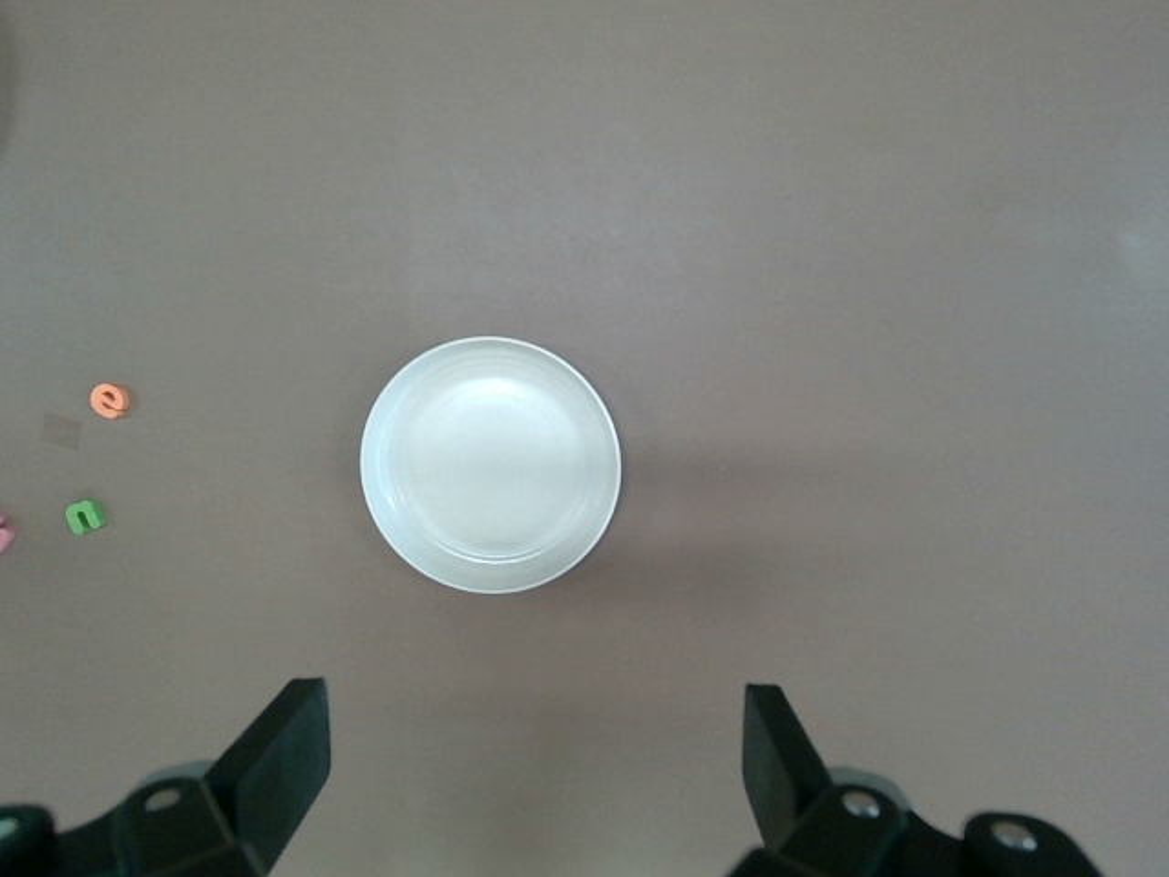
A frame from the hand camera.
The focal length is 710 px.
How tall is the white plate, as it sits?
1.7 centimeters
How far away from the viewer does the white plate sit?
55.8 centimeters
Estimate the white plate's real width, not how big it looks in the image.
19.8 centimeters
